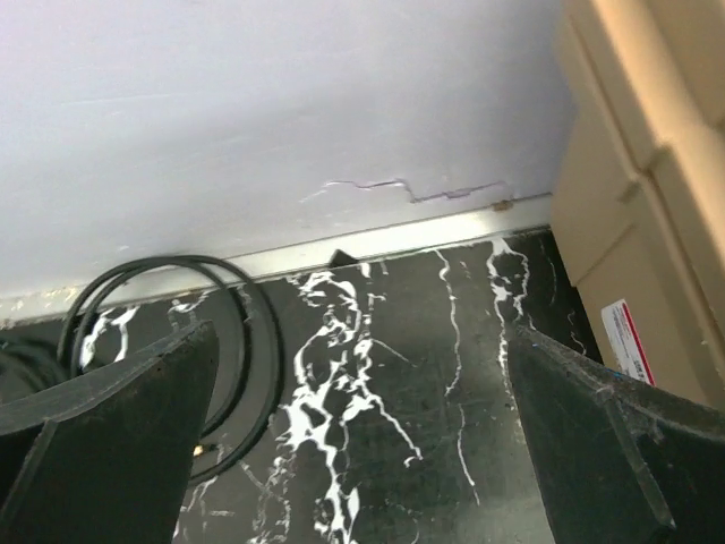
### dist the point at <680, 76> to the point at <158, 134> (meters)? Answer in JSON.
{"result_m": 0.199}

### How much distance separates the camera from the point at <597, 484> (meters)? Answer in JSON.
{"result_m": 0.092}

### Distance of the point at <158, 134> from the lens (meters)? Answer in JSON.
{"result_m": 0.220}

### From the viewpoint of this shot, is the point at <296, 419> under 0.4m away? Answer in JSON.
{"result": true}

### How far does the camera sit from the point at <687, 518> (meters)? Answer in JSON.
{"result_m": 0.066}

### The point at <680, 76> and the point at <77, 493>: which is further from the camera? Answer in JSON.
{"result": "point at <680, 76>"}

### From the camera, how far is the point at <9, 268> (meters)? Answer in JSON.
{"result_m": 0.336}

